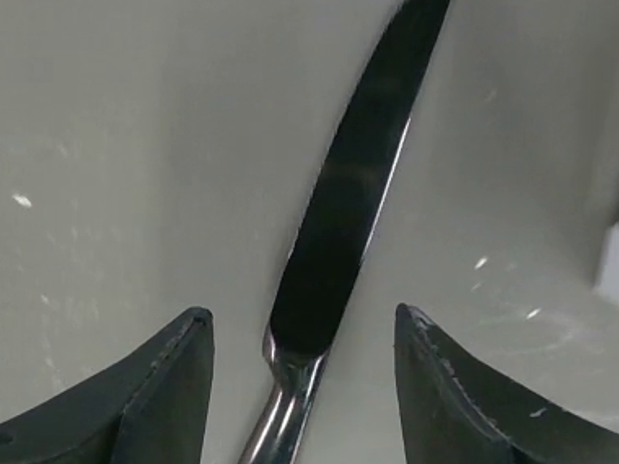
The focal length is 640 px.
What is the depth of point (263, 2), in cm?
16.6
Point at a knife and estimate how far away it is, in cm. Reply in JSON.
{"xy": [347, 197], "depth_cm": 17.5}
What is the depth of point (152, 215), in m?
0.178
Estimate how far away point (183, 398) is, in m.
0.114
